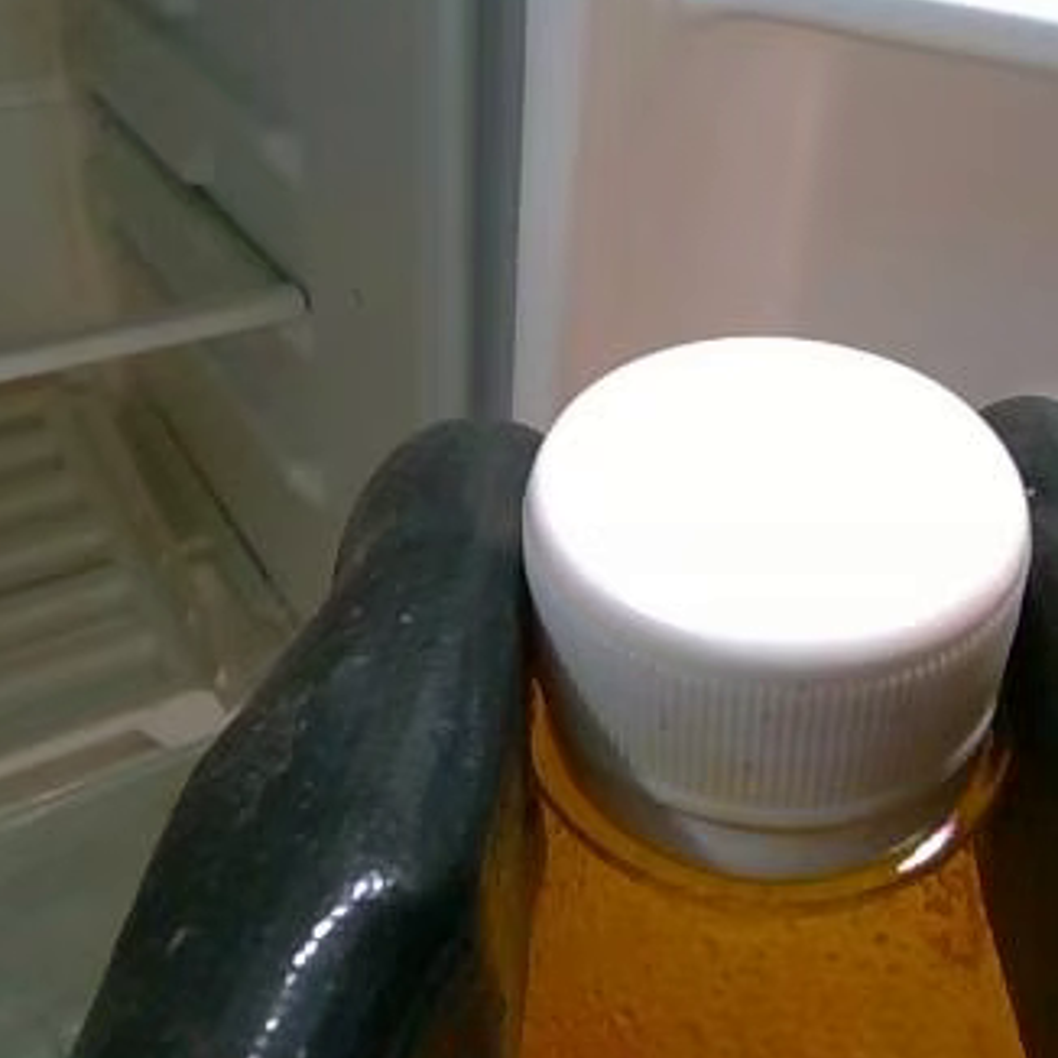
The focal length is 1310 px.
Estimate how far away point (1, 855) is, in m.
0.47
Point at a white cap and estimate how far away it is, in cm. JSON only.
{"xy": [777, 540], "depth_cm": 6.9}
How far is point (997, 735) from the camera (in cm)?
7.6
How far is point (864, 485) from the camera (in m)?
0.07
